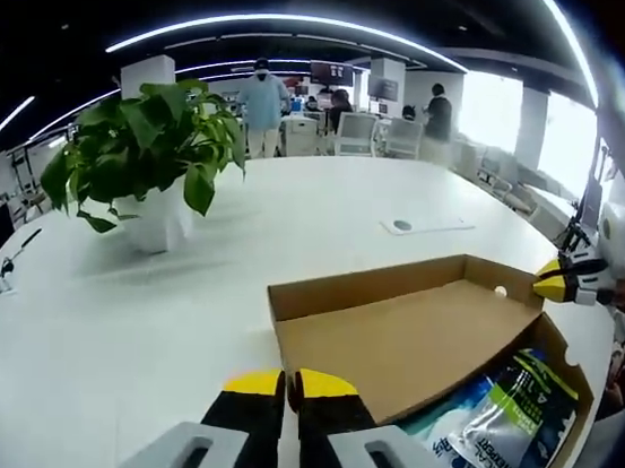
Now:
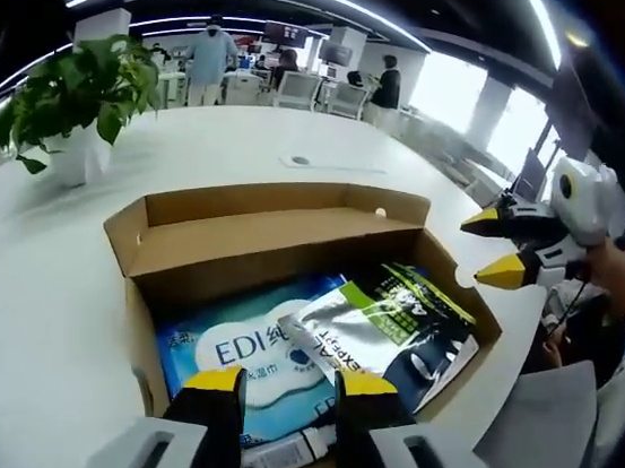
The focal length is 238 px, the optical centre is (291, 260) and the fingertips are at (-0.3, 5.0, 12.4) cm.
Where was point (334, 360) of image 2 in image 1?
[488, 461]
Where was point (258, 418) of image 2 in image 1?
out of view
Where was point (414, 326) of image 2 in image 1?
[539, 415]
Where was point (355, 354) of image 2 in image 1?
[502, 453]
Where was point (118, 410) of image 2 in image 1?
out of view
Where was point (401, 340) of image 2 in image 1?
[532, 432]
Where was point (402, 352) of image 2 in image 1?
[532, 441]
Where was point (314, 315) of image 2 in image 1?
[473, 426]
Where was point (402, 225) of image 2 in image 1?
[528, 312]
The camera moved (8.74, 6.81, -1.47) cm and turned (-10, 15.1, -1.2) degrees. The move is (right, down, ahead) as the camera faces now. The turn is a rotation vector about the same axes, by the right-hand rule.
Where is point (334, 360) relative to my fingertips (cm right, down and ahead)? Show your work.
In image 1: (488, 461)
Lens distortion: too large to triangulate
Estimated depth ~ 15.3 cm
Right of the camera ~ 3.0 cm
Down from the camera ~ 6.9 cm
From the fingertips = (right, down, depth) - fingertips = (3.0, 6.9, 15.3) - (-0.3, 5.0, 12.4) = (3.3, 1.9, 2.9) cm
If I closed now, would that point be between the fingertips? no
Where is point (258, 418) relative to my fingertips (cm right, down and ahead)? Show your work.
In image 1: out of view, so can't triangulate
Estimated depth ~ 13.5 cm
Right of the camera ~ -2.3 cm
Down from the camera ~ 10.8 cm
From the fingertips = (right, down, depth) - fingertips = (-2.3, 10.8, 13.5) - (-0.3, 5.0, 12.4) = (-2.0, 5.8, 1.1) cm
If I closed now, would that point be between the fingertips? no
